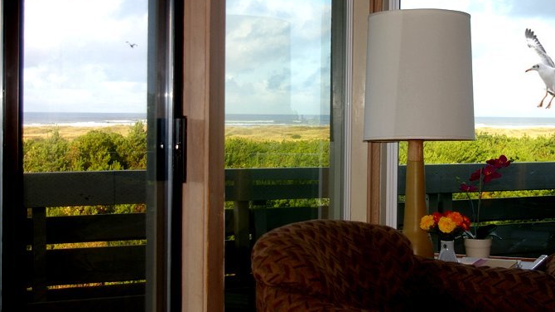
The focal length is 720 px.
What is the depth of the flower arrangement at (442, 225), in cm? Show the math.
Opposite edges: (419, 225), (471, 225)
Physical size ~ 17.1 cm
Size in pixels = 471 - 419 = 52 px
Depth = focal length * physical size / size in pixels = 720 * 17.1 / 52 = 236.8 cm
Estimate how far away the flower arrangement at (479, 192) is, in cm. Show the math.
Opposite edges: (499, 155), (482, 238)
Physical size ~ 31.6 cm
Size in pixels = sqrt((499 - 482)**2 + (238 - 155)**2) = 85 px
Depth = focal length * physical size / size in pixels = 720 * 31.6 / 85 = 267.7 cm
